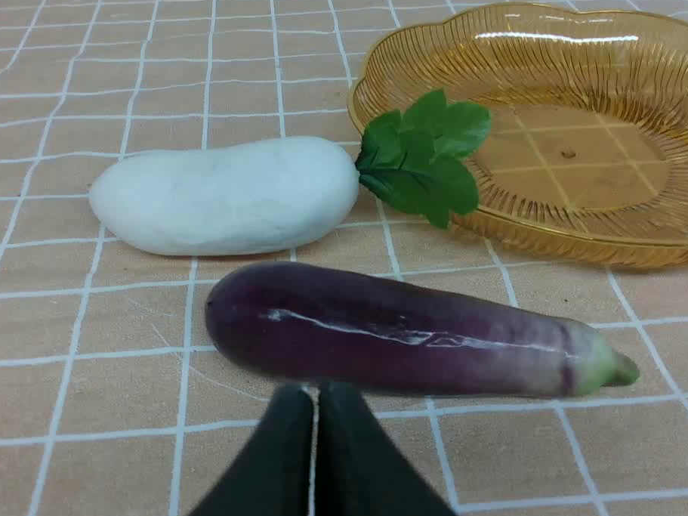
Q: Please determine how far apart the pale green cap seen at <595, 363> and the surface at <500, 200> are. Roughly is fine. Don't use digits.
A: Thirteen centimetres
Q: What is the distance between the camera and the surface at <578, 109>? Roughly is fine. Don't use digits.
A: Forty-four centimetres
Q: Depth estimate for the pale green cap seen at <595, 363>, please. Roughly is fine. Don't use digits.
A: Twenty-six centimetres
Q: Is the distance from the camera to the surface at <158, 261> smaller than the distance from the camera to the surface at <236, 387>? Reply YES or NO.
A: NO
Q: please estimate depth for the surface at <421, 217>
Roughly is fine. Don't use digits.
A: Thirty-five centimetres
